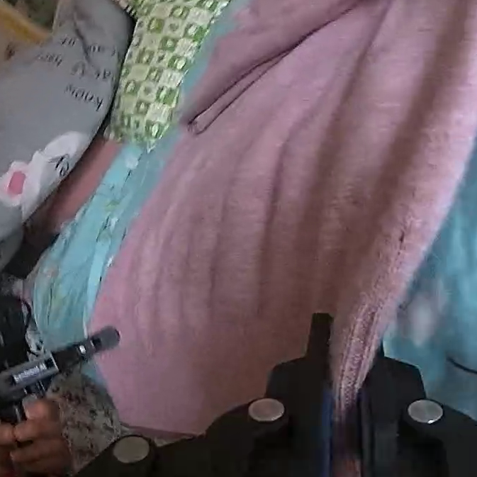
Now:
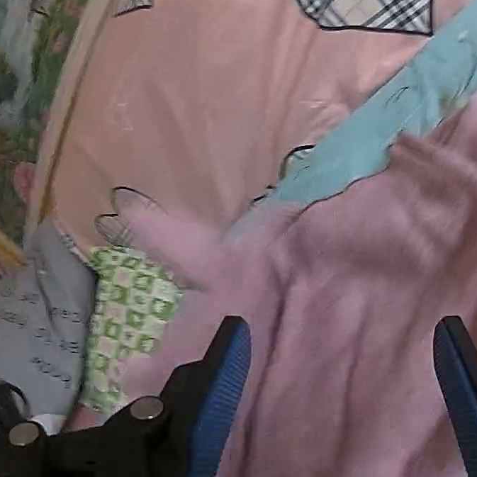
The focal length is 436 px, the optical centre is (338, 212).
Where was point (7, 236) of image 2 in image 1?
[35, 22]
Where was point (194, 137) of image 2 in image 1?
out of view
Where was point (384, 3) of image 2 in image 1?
out of view
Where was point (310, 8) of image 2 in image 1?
out of view
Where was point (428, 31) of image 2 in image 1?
out of view
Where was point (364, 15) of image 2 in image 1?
out of view
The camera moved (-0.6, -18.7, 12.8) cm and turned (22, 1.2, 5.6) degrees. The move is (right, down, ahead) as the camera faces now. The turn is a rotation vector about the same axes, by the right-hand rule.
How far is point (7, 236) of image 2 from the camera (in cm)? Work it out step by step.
In image 1: (35, 22)
Lens distortion: too large to triangulate
Estimated depth ~ 130.5 cm
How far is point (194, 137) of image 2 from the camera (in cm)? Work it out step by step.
In image 1: out of view, so can't triangulate
Estimated depth ~ 59.0 cm
